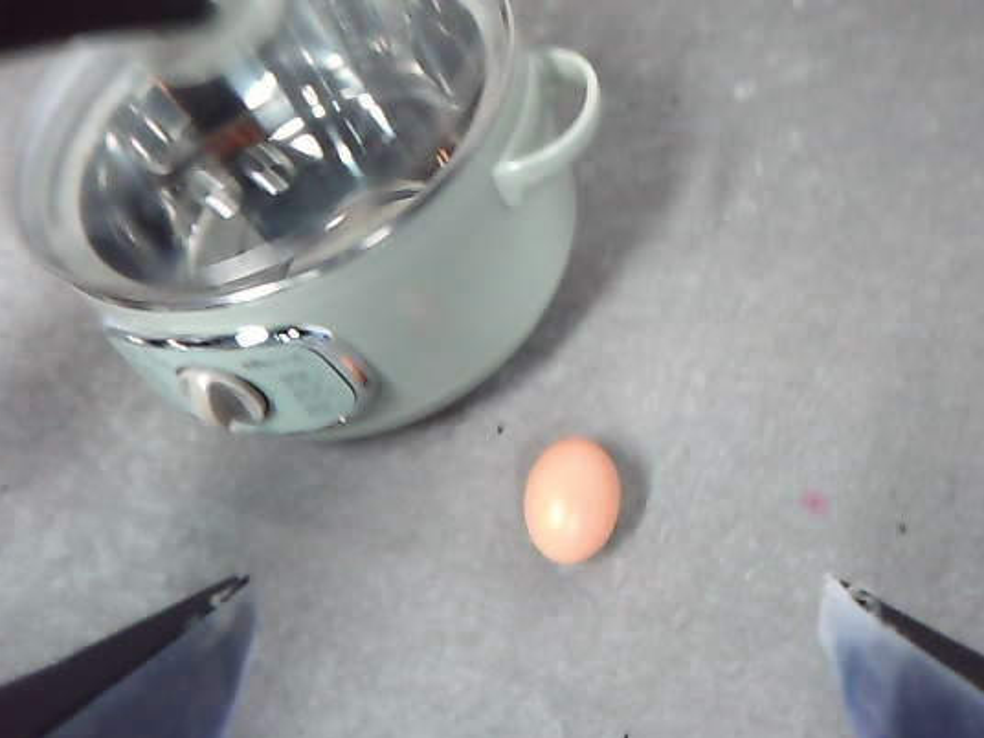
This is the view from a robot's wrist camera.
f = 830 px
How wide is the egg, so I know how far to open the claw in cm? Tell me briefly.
The egg has a width of 4.4 centimetres.

